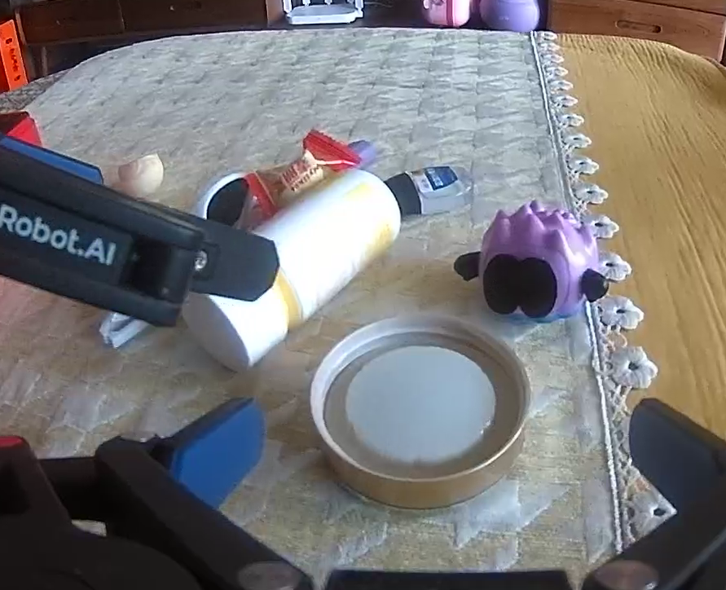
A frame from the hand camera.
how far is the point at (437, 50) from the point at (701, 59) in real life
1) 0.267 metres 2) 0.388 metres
1
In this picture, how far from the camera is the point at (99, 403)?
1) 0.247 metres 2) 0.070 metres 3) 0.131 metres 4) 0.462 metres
1
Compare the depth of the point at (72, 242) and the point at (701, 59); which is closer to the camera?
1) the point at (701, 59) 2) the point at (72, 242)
2
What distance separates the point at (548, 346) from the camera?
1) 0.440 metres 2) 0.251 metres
2
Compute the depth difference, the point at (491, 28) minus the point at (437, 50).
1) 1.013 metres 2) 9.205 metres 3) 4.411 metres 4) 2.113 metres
1
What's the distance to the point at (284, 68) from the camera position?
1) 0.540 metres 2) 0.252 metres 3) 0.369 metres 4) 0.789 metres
1
